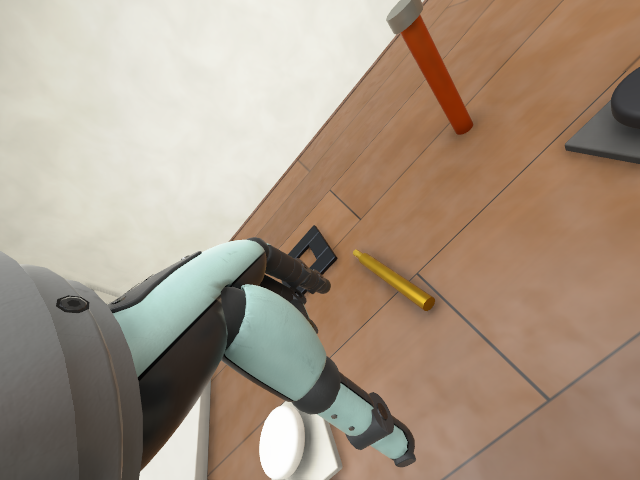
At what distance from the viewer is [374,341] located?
0.278 m

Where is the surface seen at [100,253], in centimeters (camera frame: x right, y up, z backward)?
(-226.8, -13.9, -263.7)

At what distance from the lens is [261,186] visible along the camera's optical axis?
282.0 cm

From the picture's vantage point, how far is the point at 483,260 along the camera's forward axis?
23.9 centimetres

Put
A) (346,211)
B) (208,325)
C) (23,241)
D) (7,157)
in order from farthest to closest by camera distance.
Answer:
1. (23,241)
2. (7,157)
3. (346,211)
4. (208,325)

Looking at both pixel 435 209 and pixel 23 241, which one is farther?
pixel 23 241

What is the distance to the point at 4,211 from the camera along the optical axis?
87.44 inches

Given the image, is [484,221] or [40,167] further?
[40,167]

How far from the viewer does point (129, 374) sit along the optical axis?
0.042 m

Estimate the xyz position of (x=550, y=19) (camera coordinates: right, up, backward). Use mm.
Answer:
(294, 281, -325)

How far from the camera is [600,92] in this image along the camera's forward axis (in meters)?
0.239

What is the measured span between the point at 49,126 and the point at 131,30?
1.010 metres

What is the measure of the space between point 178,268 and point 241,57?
2.738 metres

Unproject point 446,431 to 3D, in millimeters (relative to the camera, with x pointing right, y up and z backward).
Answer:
(98, -148, -197)

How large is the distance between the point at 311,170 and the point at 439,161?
0.339m

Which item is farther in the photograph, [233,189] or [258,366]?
[233,189]

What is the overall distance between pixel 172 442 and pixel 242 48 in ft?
8.790

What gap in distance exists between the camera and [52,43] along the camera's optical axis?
1.836 meters

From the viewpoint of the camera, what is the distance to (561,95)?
0.265m

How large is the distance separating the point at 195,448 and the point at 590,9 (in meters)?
0.755

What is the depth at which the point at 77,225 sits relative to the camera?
8.030 ft

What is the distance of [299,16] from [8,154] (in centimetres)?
264.0

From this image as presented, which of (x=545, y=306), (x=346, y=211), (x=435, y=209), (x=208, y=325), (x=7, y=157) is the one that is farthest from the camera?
(x=7, y=157)
